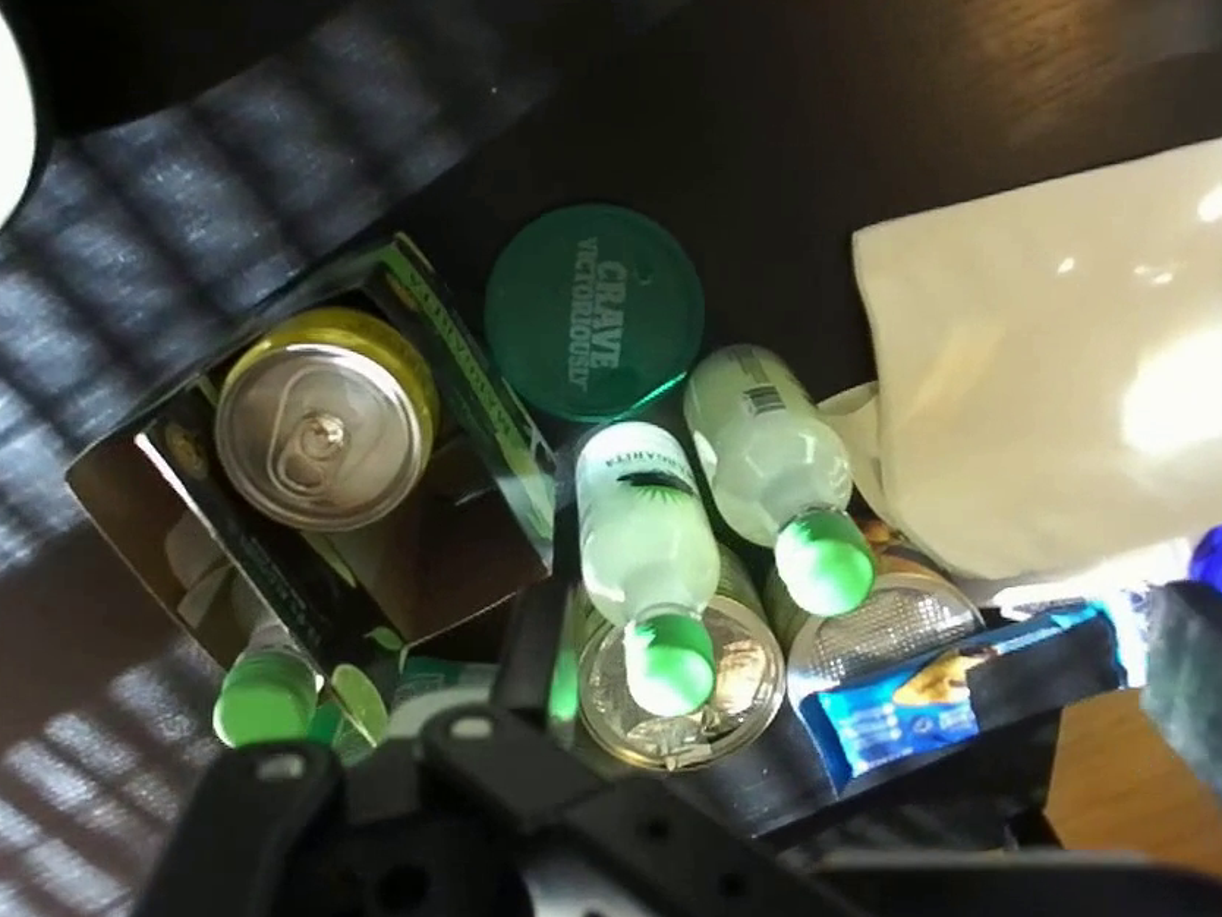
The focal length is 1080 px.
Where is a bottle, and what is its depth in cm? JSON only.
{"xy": [771, 451], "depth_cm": 35.0}
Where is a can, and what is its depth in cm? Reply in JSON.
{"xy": [328, 388], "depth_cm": 28.4}
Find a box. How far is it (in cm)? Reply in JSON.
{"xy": [368, 591], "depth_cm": 34.2}
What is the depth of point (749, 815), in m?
0.53
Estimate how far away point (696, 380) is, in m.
0.43
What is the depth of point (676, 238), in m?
0.42
